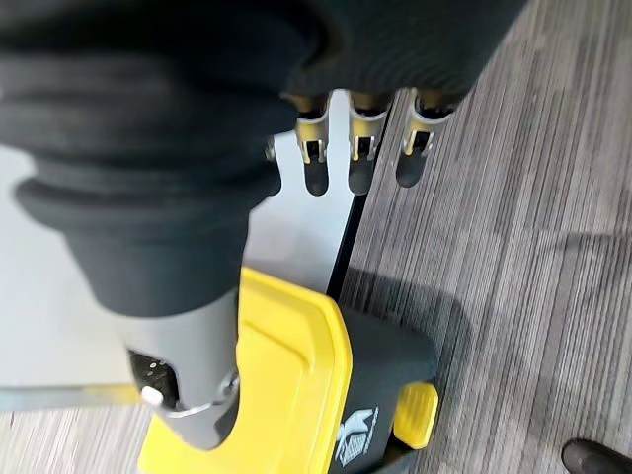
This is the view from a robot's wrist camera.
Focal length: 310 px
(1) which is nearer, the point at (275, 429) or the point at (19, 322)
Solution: point at (275, 429)
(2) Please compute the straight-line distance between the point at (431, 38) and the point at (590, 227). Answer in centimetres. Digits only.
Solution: 64.0
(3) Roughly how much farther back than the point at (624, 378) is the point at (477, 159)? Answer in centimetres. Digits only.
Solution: 20.2
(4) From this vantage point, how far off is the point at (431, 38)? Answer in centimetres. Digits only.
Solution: 6.1
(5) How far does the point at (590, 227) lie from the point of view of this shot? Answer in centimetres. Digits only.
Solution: 51.3
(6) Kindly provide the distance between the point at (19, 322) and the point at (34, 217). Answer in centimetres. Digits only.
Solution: 44.5
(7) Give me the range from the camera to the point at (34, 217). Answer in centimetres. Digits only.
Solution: 4.8
